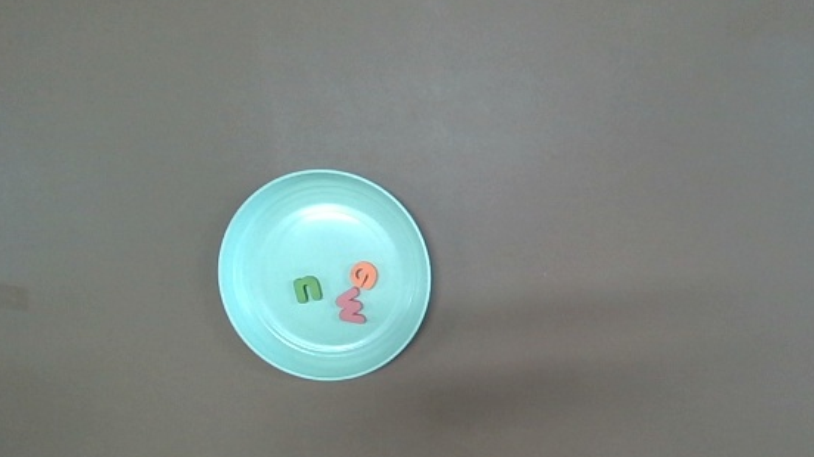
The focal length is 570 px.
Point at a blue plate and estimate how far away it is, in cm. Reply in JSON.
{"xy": [325, 267], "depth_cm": 55.1}
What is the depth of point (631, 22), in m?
0.517
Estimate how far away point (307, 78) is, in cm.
52.8
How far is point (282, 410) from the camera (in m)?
0.577
